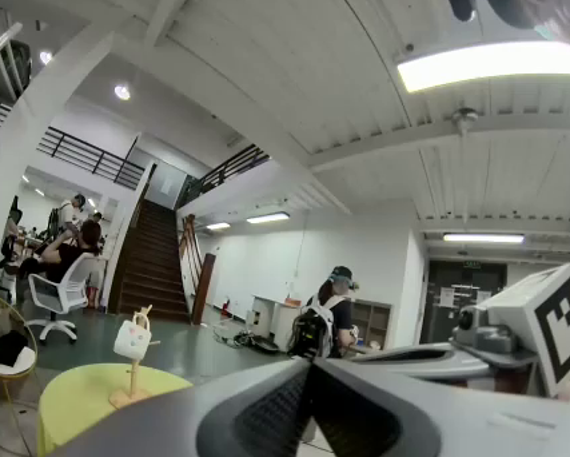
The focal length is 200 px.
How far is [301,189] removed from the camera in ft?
11.071

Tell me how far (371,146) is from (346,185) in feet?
3.464

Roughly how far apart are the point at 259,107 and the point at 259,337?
10.093ft

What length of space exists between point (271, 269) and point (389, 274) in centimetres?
241.2

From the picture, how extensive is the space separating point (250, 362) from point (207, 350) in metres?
0.566

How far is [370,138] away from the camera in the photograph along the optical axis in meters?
1.909

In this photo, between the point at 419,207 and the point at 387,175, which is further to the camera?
the point at 419,207

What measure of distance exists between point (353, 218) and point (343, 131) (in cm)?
162.6

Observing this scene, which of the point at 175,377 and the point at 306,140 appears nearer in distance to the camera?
the point at 175,377

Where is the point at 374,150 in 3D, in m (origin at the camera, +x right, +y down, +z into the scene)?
(0.849, -0.787, 1.830)

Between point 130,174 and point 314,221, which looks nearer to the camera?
point 314,221

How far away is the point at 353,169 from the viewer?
2.534 meters

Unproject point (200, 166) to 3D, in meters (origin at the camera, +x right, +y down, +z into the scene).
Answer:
(-3.541, -2.675, 8.306)

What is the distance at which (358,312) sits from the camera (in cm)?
250.5

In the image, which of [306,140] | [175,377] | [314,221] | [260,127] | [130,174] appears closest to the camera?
[175,377]

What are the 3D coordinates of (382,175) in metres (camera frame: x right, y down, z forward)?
(1.255, -0.725, 2.464)

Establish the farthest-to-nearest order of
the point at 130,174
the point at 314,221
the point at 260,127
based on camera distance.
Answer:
1. the point at 130,174
2. the point at 314,221
3. the point at 260,127

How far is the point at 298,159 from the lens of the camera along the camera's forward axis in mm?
2319

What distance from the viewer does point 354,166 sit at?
2475 millimetres

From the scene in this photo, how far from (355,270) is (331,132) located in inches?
76.11

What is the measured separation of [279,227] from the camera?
4.501 metres

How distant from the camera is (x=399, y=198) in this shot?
2815 mm

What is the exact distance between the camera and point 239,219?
18.366 ft
